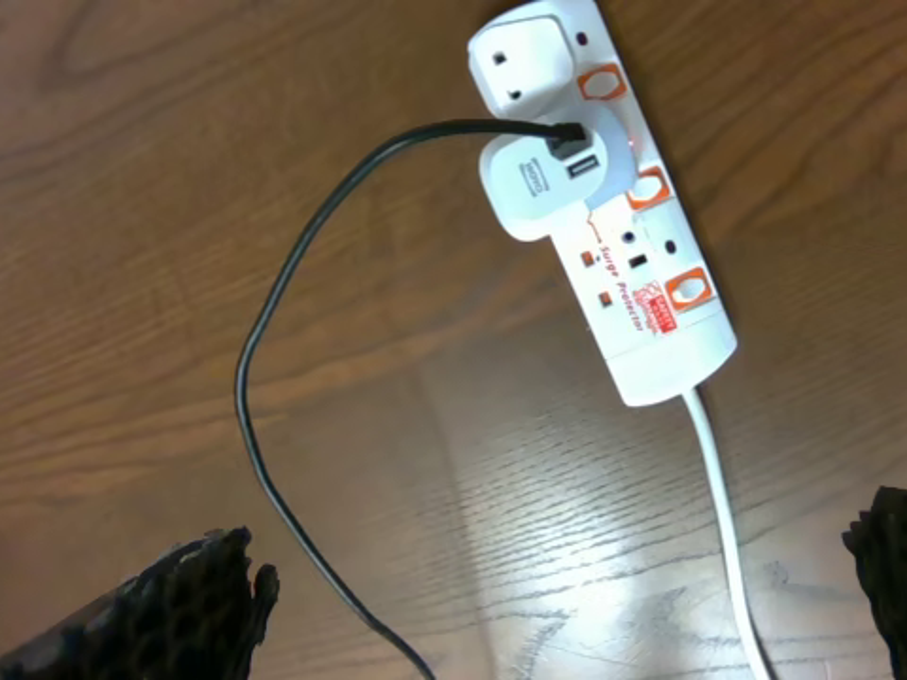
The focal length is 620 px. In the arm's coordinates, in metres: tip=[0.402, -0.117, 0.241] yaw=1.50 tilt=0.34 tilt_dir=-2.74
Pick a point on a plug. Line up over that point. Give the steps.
Plug: pixel (522, 59)
Going straight down, the gripper lands at: (603, 350)
Gap right in the picture ≈ -0.040 m
Gap up in the picture ≈ 0.142 m
Picture right, in the arm's axes = (cos(yaw), sin(yaw)) = (cos(1.50), sin(1.50)) = (0.071, 0.997)
Picture up, in the arm's axes = (-sin(yaw), cos(yaw)) = (-0.997, 0.071)
Move = gap right × picture right + gap up × picture up = -0.040 × (0.071, 0.997) + 0.142 × (-0.997, 0.071) = (-0.144, -0.030) m
New position = tip + move = (0.402, -0.117) + (-0.144, -0.030) = (0.258, -0.147) m
Distance to move = √((-0.144)² + (-0.030)²) = 0.147 m
Lined up already (within 0.02 m)? 0.147 ≥ 0.02, so no
